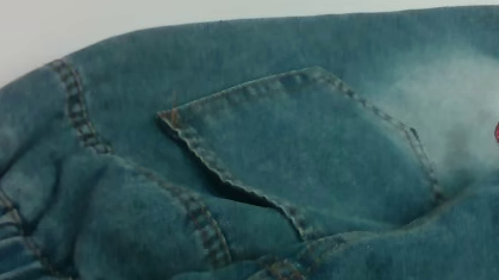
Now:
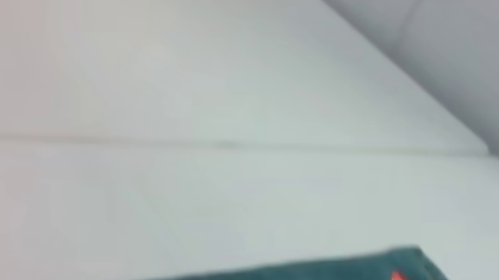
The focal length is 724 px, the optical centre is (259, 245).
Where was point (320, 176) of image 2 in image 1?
out of view
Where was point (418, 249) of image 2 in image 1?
out of view
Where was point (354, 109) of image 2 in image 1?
out of view
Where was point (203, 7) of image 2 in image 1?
out of view
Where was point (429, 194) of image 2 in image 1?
out of view
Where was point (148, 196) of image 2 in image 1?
out of view
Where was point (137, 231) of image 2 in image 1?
out of view
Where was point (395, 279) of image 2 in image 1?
out of view
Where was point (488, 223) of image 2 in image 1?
out of view
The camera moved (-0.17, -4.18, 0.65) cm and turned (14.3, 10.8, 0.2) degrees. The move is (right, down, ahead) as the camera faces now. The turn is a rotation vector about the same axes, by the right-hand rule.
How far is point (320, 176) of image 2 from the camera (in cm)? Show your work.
In image 1: out of view, so can't triangulate
Depth by eye ≈ 65.2 cm
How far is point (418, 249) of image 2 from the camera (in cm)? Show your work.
In image 1: out of view, so can't triangulate
Depth by eye ≈ 60.8 cm
